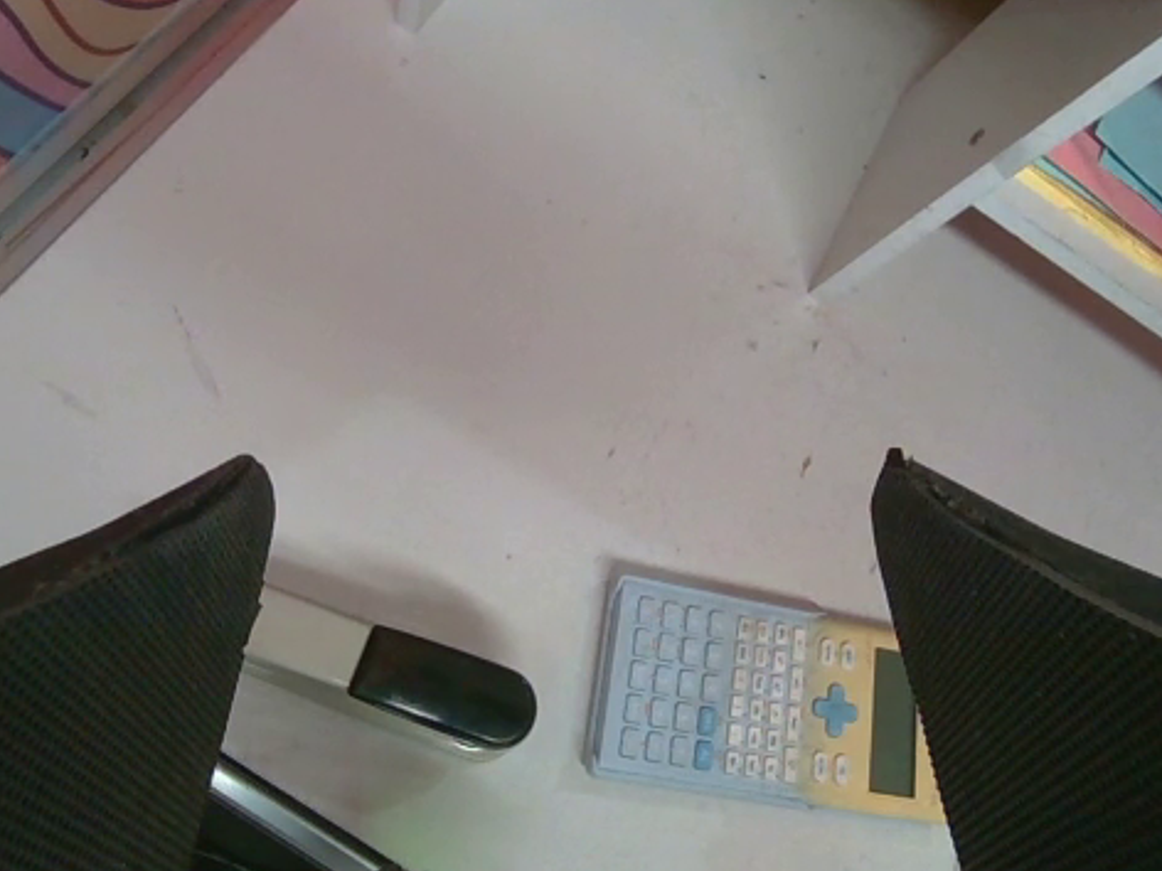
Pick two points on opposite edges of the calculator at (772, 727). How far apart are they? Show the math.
Real size: about 7.9 cm
Opposite edges: (761, 798), (791, 606)
Size in pixels = sqrt((791 - 761)^2 + (798 - 606)^2) = 194 px
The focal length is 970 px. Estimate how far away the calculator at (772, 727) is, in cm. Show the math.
Distance from the camera = focal length * real size / size in pixels = 970 * 7.9 / 194 = 39.5 cm
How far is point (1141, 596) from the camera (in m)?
0.089
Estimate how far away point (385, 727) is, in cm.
37.2
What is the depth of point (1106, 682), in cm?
8.3
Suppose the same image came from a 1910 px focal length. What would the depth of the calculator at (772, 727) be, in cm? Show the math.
Distance from the camera = focal length * real size / size in pixels = 1910 * 7.9 / 194 = 77.8 cm
